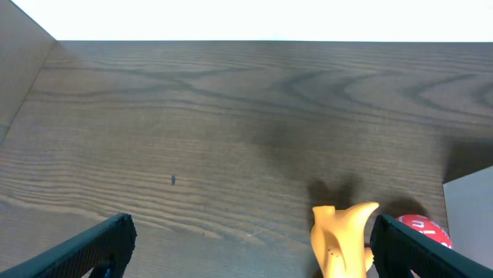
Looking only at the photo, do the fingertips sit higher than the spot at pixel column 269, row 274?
Yes.
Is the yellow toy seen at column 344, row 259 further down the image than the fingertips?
Yes.
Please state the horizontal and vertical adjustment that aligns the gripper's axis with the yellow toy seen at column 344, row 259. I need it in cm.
Go 10.0 cm right and 15.1 cm down.
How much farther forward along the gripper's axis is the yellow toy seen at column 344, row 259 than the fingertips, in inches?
Roughly 4.2 in ahead of the tips.
